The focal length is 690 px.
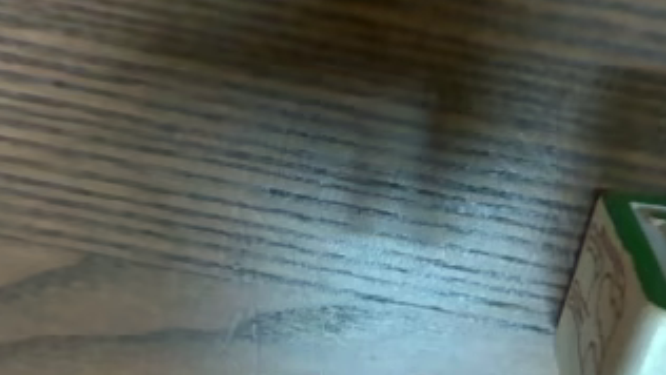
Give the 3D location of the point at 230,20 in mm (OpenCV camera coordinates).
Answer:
(-15, -24, 100)

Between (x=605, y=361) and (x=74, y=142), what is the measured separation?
3.45 inches

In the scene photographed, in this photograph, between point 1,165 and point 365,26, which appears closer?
point 365,26

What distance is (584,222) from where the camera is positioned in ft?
0.35

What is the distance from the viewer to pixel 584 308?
0.338 feet

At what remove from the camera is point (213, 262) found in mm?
122

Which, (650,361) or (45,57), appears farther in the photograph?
(45,57)

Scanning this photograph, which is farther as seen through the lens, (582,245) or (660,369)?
(582,245)

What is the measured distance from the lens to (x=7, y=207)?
122 millimetres

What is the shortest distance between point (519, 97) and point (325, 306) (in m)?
0.05

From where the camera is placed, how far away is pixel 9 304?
133mm

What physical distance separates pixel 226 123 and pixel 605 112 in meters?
0.06

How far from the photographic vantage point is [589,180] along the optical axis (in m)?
0.10

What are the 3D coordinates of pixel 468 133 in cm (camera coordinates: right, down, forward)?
(2.1, -0.8, 10.3)

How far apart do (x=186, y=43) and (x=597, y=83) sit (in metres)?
0.06

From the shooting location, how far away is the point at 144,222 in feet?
0.39

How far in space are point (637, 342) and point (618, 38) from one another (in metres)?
0.04

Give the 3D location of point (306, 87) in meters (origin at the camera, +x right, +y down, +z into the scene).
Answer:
(-0.004, -0.015, 0.104)

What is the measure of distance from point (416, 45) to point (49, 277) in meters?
0.08

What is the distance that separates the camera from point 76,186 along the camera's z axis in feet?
0.39

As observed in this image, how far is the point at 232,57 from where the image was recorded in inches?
4.06
